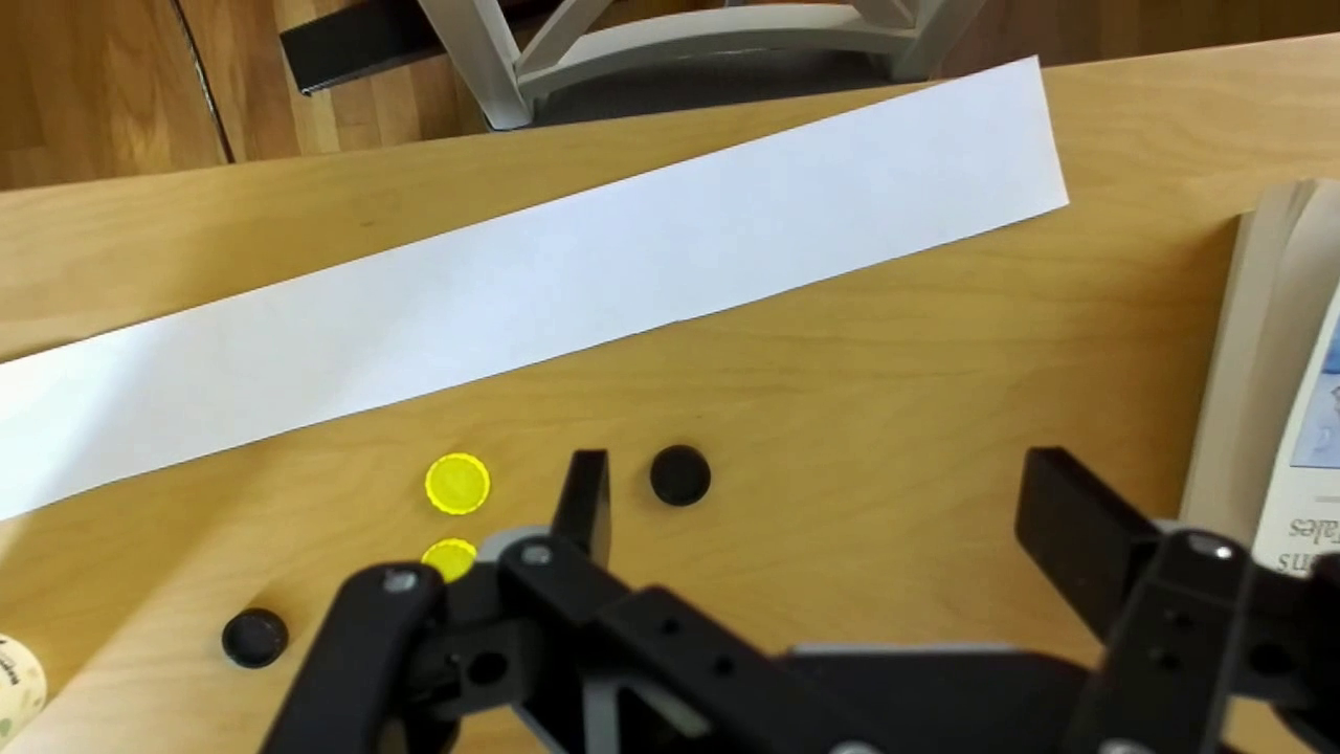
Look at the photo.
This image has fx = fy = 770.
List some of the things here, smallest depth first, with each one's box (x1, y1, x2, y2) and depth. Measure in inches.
- book: [1180, 180, 1340, 567]; 13.5 in
- white paper strip: [0, 60, 1067, 517]; 15.0 in
- white round container: [0, 635, 47, 749]; 15.6 in
- black bottle cap: [650, 445, 711, 506]; 15.7 in
- yellow bottle cap: [425, 452, 491, 515]; 15.7 in
- black bottle cap: [221, 607, 289, 669]; 16.1 in
- white chair: [419, 0, 984, 130]; 22.5 in

